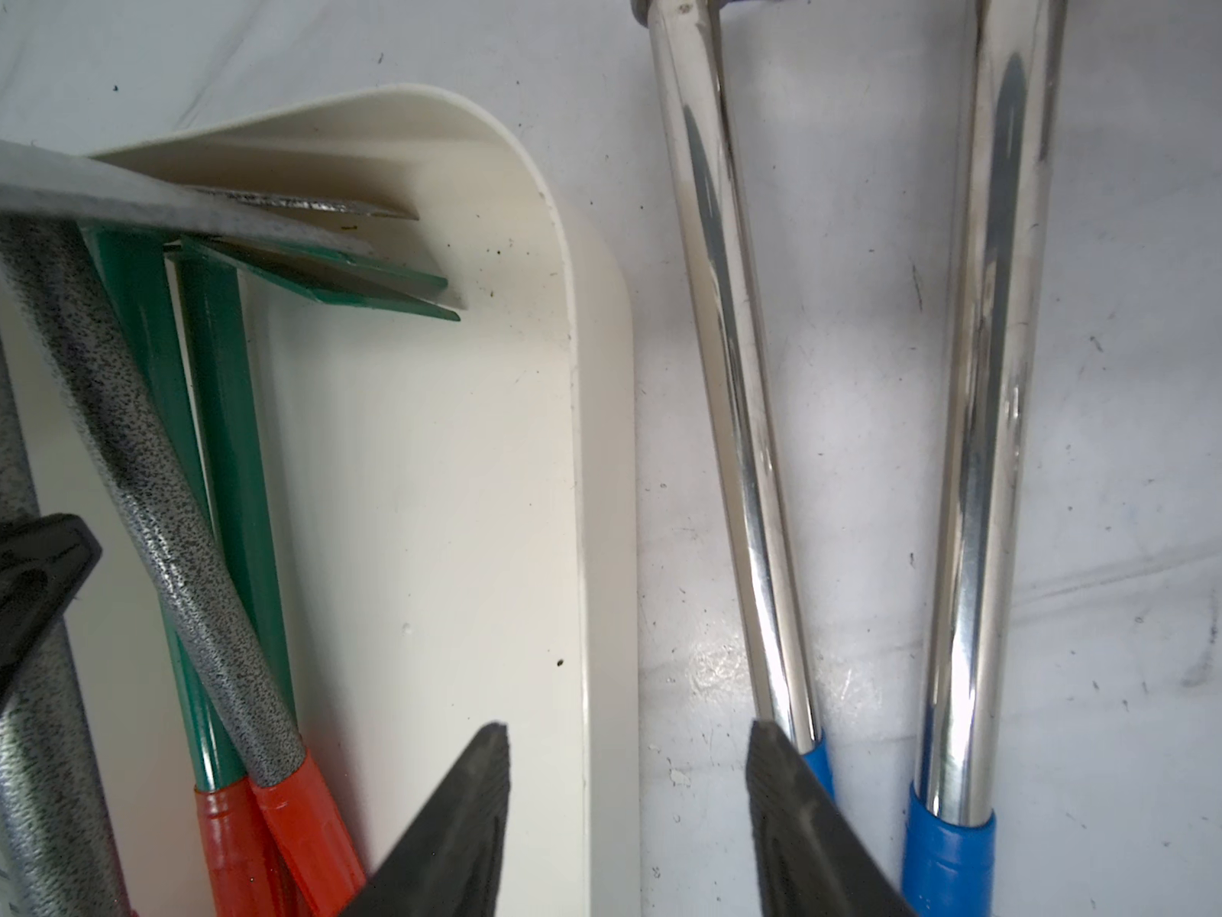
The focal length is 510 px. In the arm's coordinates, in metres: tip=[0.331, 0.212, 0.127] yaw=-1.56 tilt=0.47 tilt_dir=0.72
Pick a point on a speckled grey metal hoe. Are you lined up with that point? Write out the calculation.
Speckled grey metal hoe: at (41, 259)
Where the gripper would land: (724, 565)
Offset right in the image: about -0.201 m
Offset up in the image: about 0.099 m
Image right, in the arm's axes = (cos(yaw), sin(yaw)) = (cos(-1.56), sin(-1.56)) = (0.011, -1.000)
Image up, in the arm's axes = (-sin(yaw), cos(yaw)) = (1.000, 0.011)
Move = offset right * image right + offset up * image up = -0.201 * (0.011, -1.000) + 0.099 * (1.000, 0.011) = (0.097, 0.202) m
New position = tip + move = (0.331, 0.212) + (0.097, 0.202) = (0.428, 0.414) m
Distance to move = sqrt(0.097^2 + 0.202^2) = 0.224 m
Lined up (within 0.02 m)? 0.224 >= 0.02, so no
